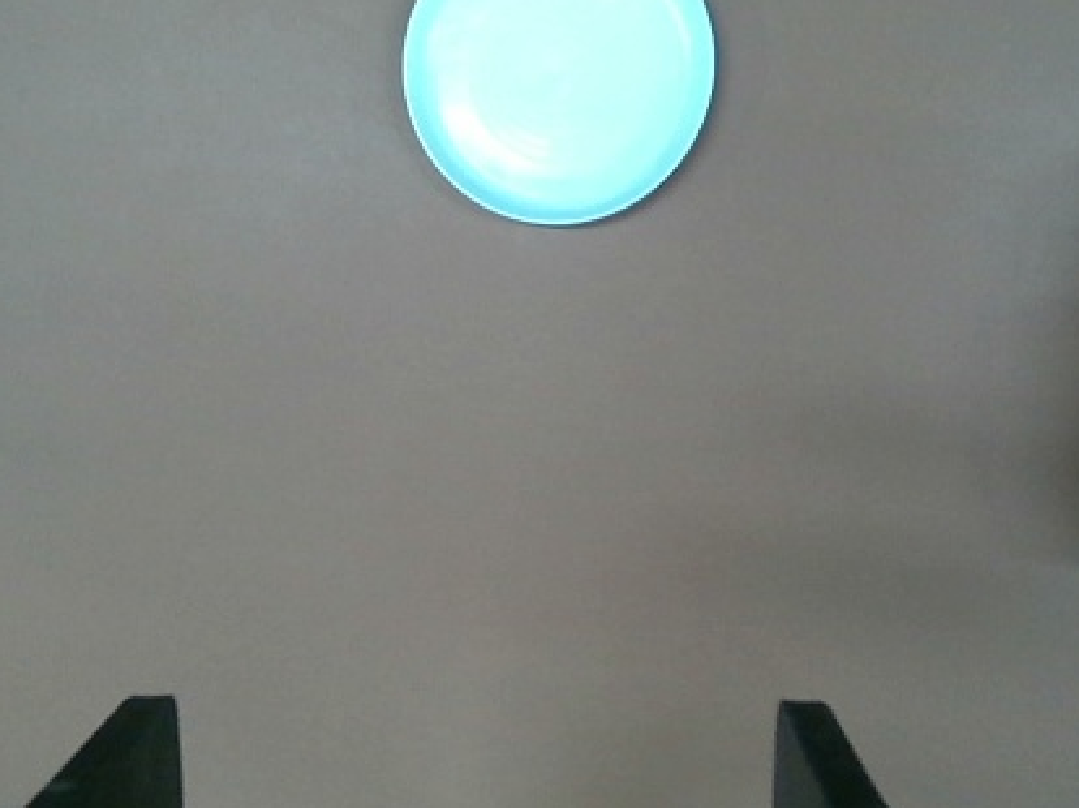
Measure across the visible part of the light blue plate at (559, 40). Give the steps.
True span ≈ 18.3 cm
Edge pixels: (405, 63), (712, 63)
Span in pixels = 712 - 405 = 307 px
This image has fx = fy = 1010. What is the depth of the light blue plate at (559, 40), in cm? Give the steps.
Depth = focal length × true span / span in pixels = 1010 × 18.3 / 307 = 60.2 cm
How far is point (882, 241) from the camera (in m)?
0.608
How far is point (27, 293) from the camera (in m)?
0.664
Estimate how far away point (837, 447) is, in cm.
62.6
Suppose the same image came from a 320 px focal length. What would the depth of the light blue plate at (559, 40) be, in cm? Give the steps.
Depth = focal length × true span / span in pixels = 320 × 18.3 / 307 = 19.1 cm
